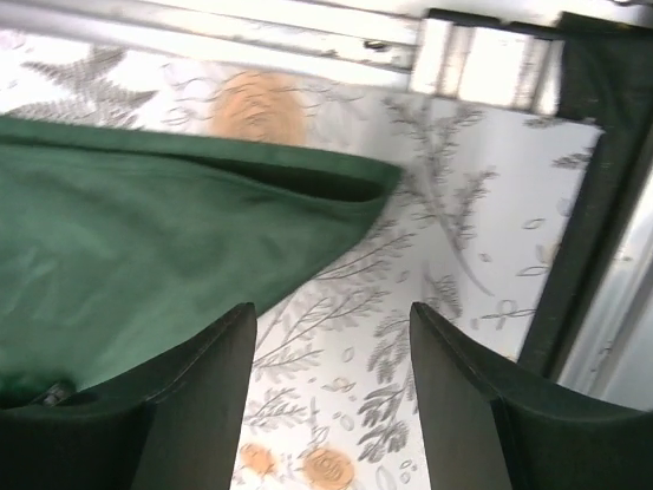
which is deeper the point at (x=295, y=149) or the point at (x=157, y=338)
the point at (x=157, y=338)
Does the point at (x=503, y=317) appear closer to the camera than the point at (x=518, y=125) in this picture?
no
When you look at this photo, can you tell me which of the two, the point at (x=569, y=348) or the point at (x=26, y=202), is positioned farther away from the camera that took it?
the point at (x=26, y=202)
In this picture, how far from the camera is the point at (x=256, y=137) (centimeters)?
about 18.7 centimeters
